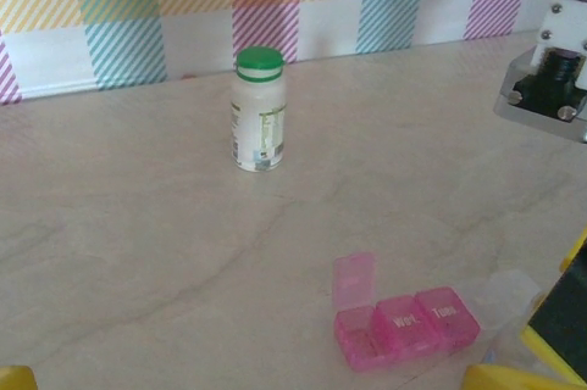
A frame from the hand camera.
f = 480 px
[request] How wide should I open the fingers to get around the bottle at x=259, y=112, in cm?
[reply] ~4.6 cm
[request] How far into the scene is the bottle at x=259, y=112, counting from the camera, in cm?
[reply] ~41.4 cm
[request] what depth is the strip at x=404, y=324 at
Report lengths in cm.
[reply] ~30.1 cm
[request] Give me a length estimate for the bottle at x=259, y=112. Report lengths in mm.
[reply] ~112 mm
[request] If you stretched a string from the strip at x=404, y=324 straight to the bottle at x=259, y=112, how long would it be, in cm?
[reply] ~21.2 cm
